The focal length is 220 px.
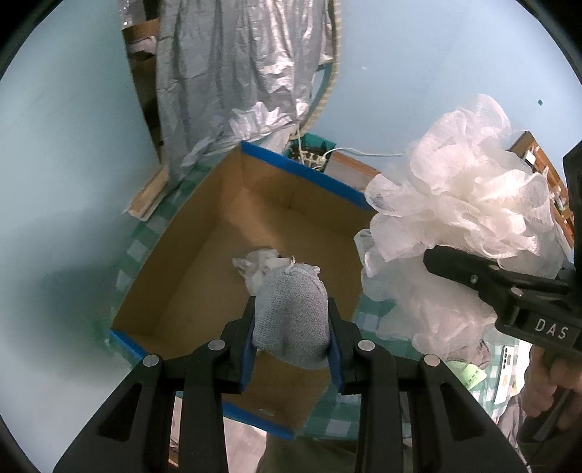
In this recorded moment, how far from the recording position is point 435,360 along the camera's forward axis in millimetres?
61

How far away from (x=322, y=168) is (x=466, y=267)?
1260 millimetres

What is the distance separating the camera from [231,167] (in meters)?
0.30

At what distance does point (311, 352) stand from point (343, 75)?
1.22 metres

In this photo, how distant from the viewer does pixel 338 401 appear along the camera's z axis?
265 mm

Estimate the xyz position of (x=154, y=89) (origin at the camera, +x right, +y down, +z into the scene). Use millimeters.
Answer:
(-203, -233, 227)

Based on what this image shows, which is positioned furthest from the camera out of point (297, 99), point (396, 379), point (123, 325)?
point (297, 99)

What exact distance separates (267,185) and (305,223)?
90mm

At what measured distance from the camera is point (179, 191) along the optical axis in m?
0.36

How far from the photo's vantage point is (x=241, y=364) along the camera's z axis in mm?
70

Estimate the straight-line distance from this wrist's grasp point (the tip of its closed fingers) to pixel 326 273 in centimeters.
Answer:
21.9

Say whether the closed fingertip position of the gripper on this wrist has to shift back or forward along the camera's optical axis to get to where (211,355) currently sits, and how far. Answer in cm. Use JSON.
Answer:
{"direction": "back", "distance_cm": 6.0}

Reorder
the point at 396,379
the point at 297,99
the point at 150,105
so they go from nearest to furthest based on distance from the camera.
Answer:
1. the point at 396,379
2. the point at 150,105
3. the point at 297,99

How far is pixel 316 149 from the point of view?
130.1 cm

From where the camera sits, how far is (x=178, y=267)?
0.928 feet

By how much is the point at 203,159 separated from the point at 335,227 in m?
0.29

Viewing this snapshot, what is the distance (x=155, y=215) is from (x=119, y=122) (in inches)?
7.08

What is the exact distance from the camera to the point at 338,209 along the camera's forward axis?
324mm

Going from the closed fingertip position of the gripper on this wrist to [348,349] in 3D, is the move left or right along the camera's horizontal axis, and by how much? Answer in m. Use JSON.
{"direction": "right", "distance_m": 0.023}

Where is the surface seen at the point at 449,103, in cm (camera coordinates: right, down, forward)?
(80.1, -70.8, 73.0)

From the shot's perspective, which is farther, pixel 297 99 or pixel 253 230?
pixel 297 99

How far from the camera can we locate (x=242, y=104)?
0.41 meters

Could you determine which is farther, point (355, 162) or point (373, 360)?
point (355, 162)

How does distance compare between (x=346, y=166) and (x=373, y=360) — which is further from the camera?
(x=346, y=166)

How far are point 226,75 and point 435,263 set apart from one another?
16.98 inches

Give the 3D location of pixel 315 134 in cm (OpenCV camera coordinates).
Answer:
(16.6, -69.7, 128.3)

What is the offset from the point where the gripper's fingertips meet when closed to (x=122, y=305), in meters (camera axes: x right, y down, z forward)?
(-0.178, 0.030, 0.052)
